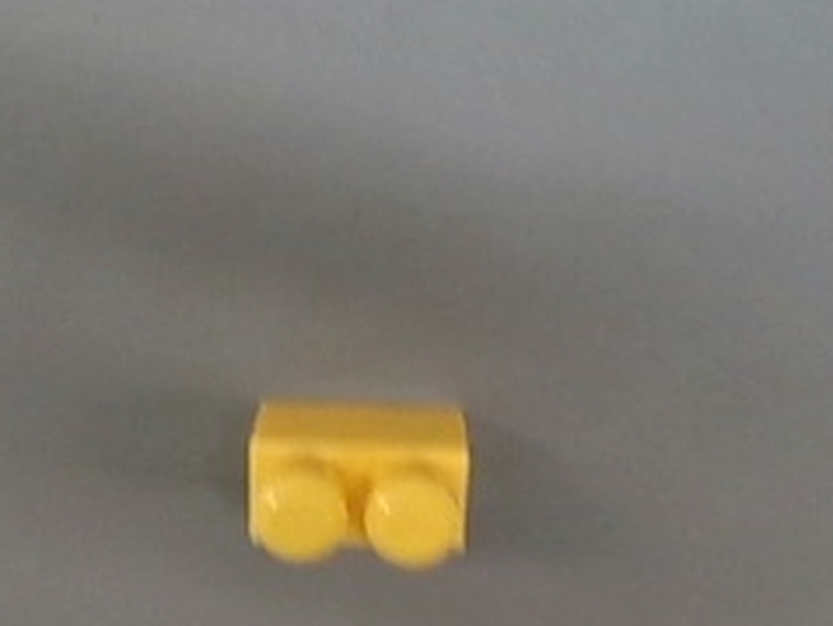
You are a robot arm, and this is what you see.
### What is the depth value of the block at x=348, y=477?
15.1 inches

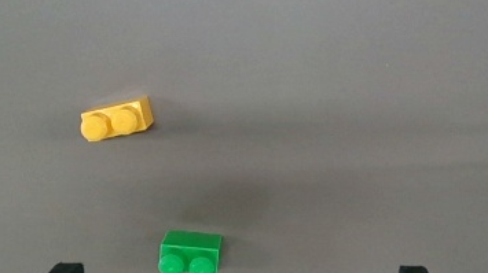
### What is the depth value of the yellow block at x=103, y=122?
21.0 inches

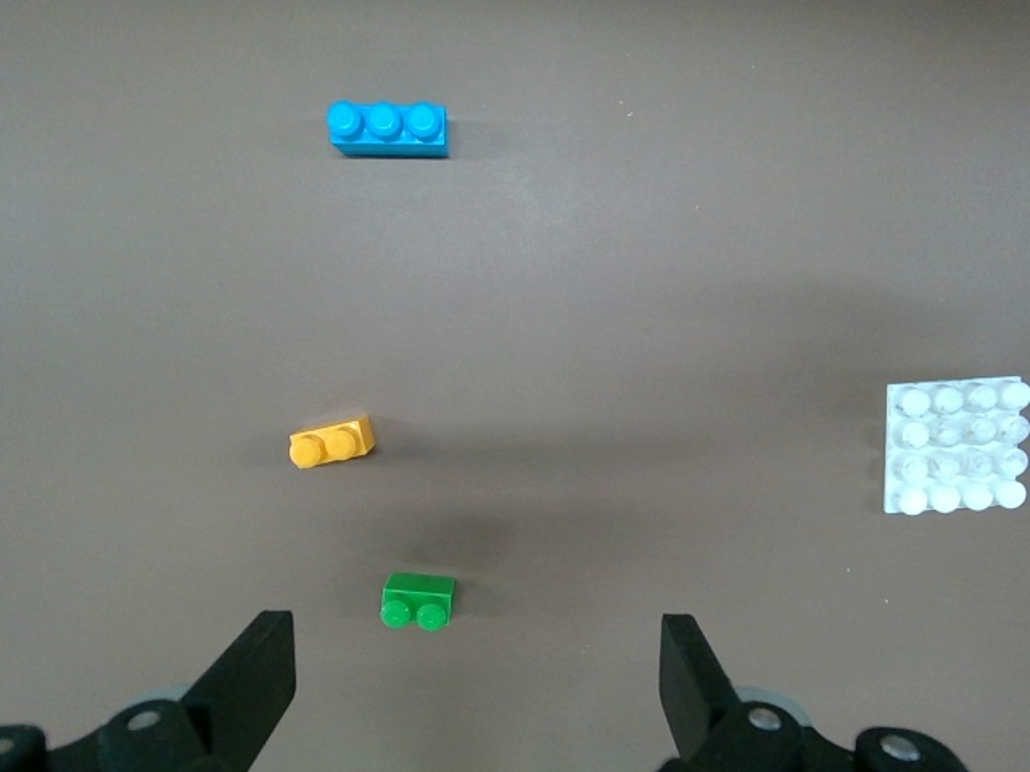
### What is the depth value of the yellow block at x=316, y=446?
21.0 inches

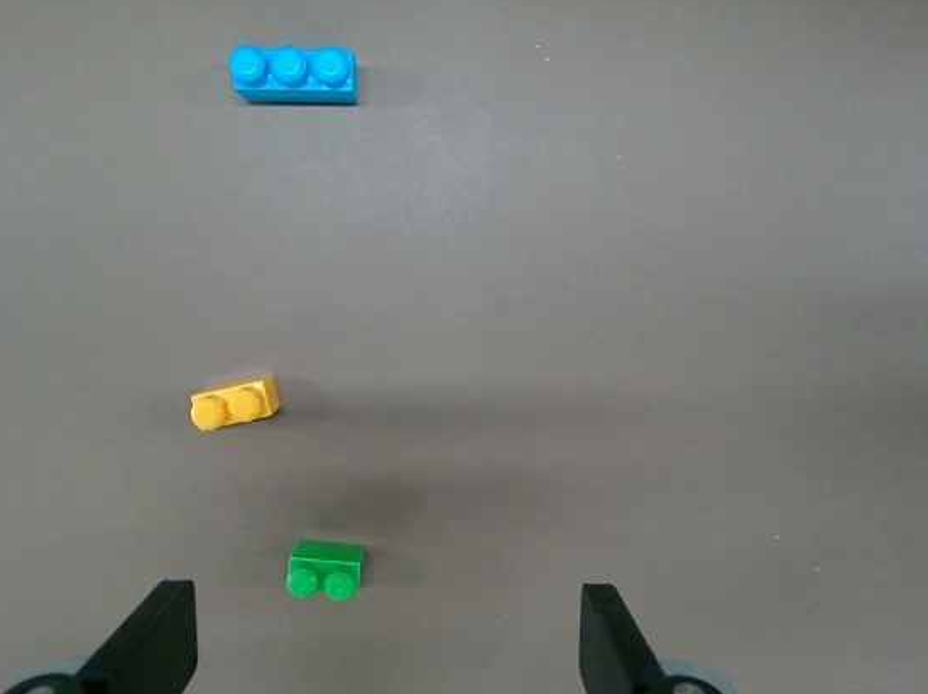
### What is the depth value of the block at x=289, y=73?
19.7 inches

